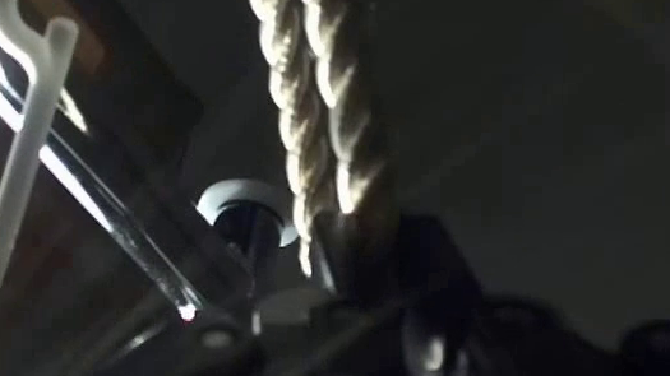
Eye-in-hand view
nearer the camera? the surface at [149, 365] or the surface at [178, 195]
the surface at [149, 365]
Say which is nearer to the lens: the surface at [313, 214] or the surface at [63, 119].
the surface at [313, 214]
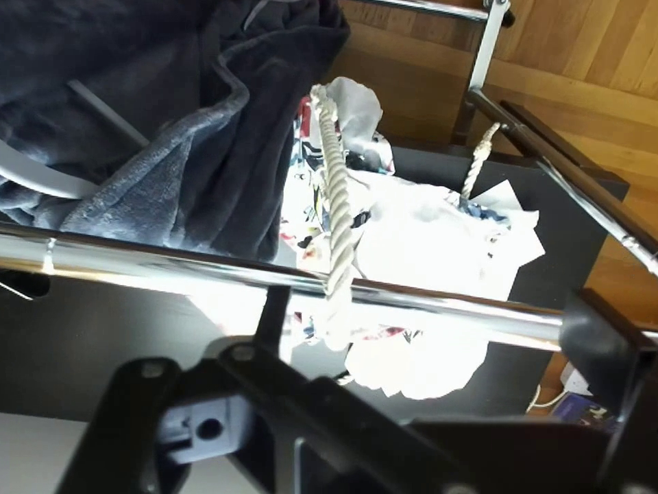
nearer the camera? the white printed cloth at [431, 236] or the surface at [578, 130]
the white printed cloth at [431, 236]
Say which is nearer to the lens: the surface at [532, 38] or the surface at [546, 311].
the surface at [546, 311]
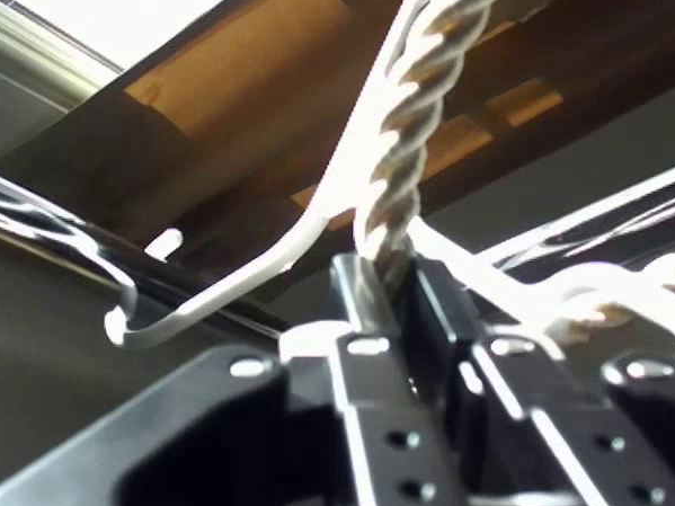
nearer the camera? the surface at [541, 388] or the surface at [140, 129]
the surface at [541, 388]
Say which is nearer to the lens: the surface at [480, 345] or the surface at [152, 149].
the surface at [480, 345]
